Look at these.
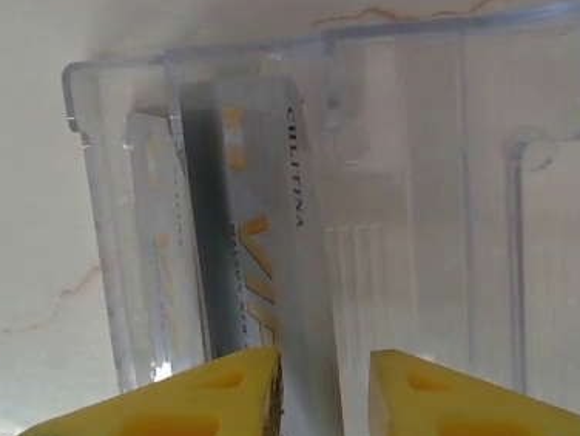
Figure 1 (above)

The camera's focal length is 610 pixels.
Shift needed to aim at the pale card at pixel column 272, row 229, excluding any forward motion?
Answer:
Approximately 0.009m left and 0.016m up.
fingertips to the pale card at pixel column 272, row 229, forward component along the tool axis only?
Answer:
Estimated 0.016m.
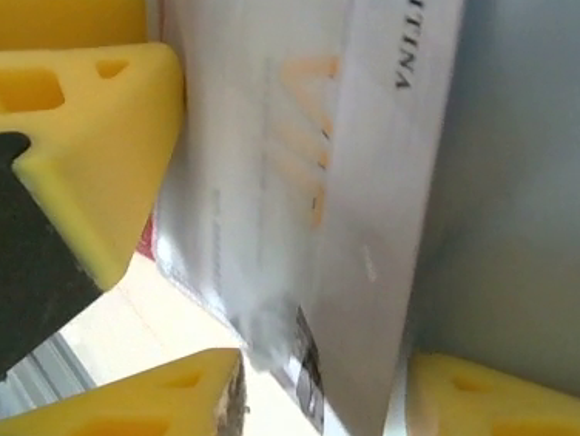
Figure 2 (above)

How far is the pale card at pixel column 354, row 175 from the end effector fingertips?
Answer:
0.033m in a straight line.
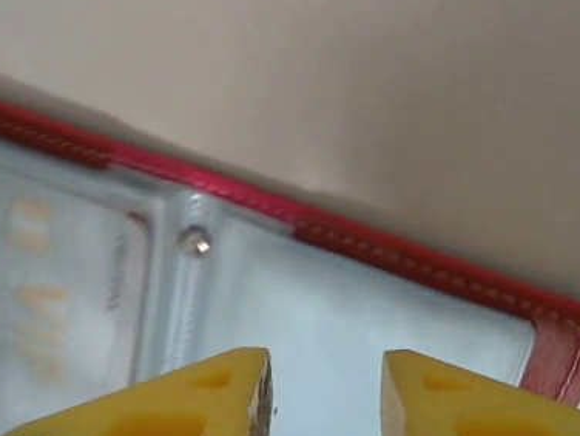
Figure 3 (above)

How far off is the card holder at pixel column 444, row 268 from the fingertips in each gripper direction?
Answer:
0.022m right, 0.003m up and 0.023m forward.
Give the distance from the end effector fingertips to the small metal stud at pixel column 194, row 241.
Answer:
Around 0.046m, I'd say.
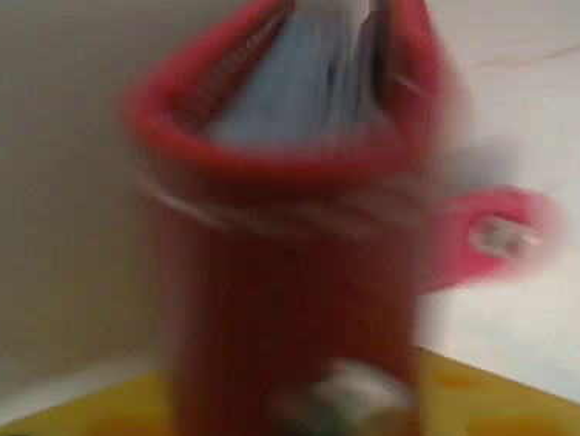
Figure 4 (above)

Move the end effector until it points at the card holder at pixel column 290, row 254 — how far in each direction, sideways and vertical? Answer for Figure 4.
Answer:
Adjust 0.004m left and 0.031m up.
